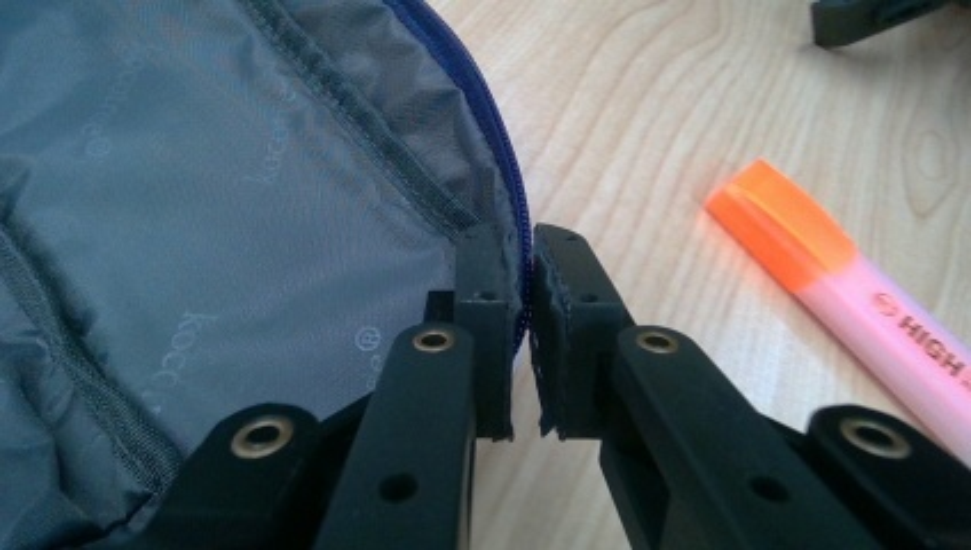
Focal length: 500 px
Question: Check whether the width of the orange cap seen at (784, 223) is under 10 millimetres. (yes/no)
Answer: No.

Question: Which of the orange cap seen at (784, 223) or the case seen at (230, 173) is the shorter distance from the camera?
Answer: The case.

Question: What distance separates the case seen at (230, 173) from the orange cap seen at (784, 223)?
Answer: 16.1 centimetres.

